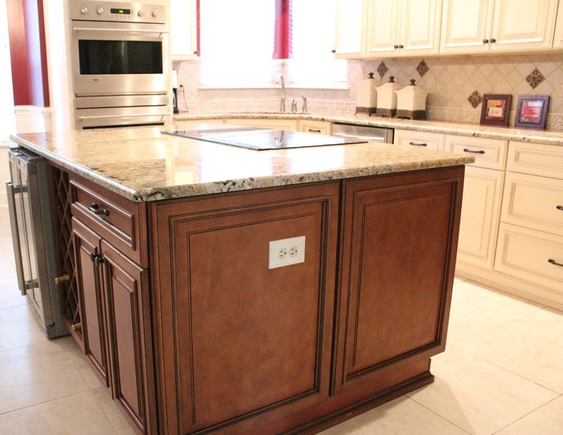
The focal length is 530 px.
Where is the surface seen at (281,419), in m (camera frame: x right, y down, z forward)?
(0.00, 0.68, 1.79)

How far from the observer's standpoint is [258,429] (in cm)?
175

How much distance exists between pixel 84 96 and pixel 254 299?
307 cm

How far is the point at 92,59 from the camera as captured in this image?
13.2 ft

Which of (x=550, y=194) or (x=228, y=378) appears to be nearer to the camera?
(x=228, y=378)

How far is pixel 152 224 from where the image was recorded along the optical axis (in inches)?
53.0

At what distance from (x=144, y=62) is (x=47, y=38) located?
2.63 feet

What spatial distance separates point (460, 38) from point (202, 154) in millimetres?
2456

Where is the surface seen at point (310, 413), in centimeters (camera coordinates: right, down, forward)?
(10, 69, 188)

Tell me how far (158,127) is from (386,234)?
163 cm

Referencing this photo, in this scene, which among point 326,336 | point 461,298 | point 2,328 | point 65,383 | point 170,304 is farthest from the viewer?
point 461,298

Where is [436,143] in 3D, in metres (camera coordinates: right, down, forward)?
(1.01, -0.48, 3.45)

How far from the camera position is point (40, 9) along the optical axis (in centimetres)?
422

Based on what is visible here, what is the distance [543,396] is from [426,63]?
290 centimetres

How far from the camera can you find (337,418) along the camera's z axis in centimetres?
194

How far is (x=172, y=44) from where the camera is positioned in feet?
15.0

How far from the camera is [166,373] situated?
4.82ft

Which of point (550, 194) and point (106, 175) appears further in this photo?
point (550, 194)

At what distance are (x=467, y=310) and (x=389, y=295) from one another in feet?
3.97

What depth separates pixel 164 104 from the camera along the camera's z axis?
442cm

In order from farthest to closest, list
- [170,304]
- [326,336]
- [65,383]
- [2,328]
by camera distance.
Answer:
[2,328] → [65,383] → [326,336] → [170,304]

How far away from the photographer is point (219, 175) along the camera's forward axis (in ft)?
4.89

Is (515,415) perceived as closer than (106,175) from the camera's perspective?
No
